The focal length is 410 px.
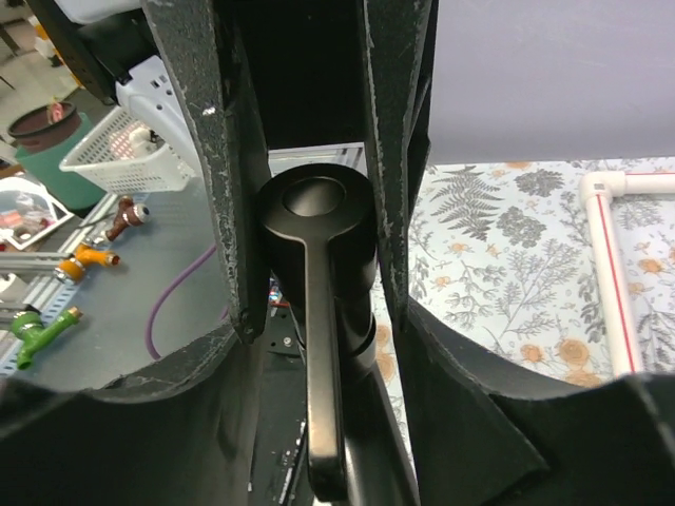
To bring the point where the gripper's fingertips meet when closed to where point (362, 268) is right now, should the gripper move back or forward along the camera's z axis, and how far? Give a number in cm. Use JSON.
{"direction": "back", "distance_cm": 4.5}

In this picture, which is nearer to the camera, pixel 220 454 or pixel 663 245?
pixel 220 454

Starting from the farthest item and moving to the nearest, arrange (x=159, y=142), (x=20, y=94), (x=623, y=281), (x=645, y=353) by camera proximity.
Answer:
(x=20, y=94), (x=159, y=142), (x=623, y=281), (x=645, y=353)

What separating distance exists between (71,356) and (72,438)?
0.66 metres

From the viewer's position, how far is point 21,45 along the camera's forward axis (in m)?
3.42

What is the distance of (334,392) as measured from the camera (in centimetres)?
7.6

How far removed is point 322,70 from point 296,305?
7.5 cm

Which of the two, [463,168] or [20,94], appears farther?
[20,94]

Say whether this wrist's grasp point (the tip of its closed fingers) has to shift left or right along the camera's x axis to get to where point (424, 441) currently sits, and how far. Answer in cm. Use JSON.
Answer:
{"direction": "right", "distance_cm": 2.3}

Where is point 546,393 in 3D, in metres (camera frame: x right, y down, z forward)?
(0.032, 0.021, 0.062)

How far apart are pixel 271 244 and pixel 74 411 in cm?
6.3

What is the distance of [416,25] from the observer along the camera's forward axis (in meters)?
0.09

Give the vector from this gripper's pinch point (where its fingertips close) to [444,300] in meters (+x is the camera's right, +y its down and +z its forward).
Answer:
(0.131, 0.038, 0.341)

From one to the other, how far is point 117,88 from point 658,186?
613 mm

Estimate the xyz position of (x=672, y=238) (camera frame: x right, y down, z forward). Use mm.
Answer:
(383, -18, 465)

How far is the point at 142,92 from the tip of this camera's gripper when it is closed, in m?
0.35

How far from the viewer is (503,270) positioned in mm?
497

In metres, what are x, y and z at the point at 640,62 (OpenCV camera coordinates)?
(0.394, -0.248, 0.529)

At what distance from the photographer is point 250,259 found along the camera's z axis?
0.325 feet

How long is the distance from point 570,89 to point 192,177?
66.3cm

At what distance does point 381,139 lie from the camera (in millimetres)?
92

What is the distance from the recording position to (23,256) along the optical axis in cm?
76.1

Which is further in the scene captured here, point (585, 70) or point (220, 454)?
point (585, 70)

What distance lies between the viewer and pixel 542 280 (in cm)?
47.4

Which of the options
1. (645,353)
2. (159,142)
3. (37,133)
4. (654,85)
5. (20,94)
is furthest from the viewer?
(20,94)

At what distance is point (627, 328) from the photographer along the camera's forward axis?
0.39 meters

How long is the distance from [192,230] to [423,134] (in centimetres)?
62.6
